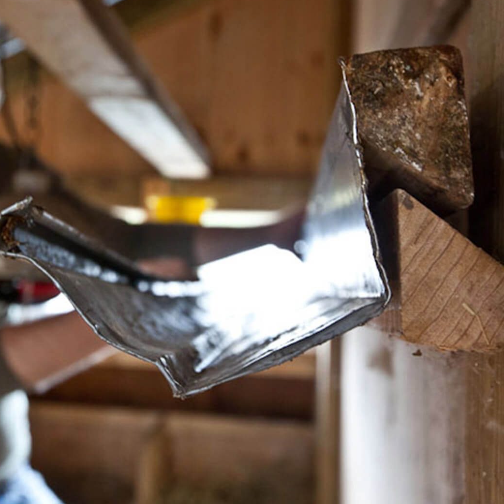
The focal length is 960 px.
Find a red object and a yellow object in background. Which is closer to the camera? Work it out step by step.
Red object: at (35, 291), depth ≈ 102.5 cm
Yellow object in background: at (178, 208), depth ≈ 147.7 cm
Depths: 102.5 < 147.7
Closer to the camera: red object
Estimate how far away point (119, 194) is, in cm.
169.9
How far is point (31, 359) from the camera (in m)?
0.968
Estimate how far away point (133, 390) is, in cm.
184.4
